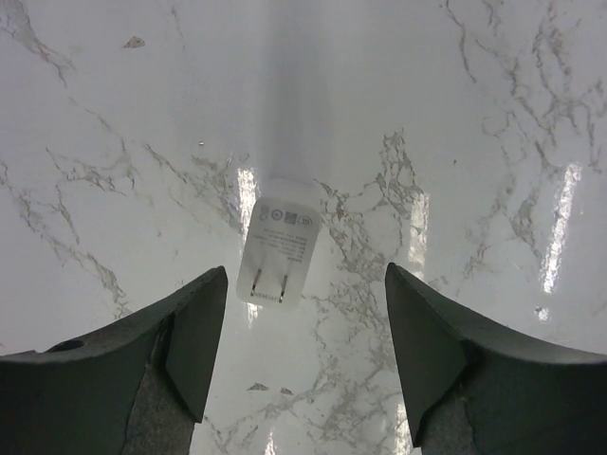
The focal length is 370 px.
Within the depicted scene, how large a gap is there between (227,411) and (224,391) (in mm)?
18

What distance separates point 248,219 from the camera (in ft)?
0.739

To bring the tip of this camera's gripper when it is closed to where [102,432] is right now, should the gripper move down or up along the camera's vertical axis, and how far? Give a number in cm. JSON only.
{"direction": "down", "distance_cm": 1.8}

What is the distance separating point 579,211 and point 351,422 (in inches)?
8.08

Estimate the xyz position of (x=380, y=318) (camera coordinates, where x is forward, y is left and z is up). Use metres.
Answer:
(0.243, -0.047, -0.058)

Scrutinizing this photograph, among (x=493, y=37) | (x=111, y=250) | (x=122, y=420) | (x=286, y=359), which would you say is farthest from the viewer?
(x=286, y=359)

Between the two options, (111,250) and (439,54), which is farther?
(111,250)

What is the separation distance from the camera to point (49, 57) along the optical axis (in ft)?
0.659

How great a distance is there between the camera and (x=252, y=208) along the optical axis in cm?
22.3

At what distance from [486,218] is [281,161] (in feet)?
0.416

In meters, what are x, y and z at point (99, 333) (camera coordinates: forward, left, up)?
(0.084, 0.048, -0.024)

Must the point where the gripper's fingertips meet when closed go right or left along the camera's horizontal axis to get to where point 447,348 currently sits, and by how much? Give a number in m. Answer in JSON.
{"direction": "right", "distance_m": 0.032}

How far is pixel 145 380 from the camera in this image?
0.077 meters

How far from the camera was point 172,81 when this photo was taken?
0.667ft

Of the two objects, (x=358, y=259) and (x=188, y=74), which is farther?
(x=358, y=259)

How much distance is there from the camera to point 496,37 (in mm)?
193

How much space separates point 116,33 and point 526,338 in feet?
0.755

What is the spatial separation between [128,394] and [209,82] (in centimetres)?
17.5

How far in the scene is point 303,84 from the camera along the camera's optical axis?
203mm

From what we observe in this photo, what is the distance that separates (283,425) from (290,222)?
6.08 inches

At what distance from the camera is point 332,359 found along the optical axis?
0.253 m

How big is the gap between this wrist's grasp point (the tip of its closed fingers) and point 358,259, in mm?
88

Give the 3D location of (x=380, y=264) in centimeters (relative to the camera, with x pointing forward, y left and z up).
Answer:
(23.2, -4.5, -2.2)

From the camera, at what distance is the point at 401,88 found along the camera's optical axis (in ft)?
0.663

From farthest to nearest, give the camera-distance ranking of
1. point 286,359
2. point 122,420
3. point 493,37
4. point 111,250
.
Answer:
point 286,359
point 111,250
point 493,37
point 122,420

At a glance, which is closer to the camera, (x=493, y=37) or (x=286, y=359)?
(x=493, y=37)

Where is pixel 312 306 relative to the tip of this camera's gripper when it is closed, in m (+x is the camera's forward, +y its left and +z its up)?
(0.092, -0.004, -0.032)
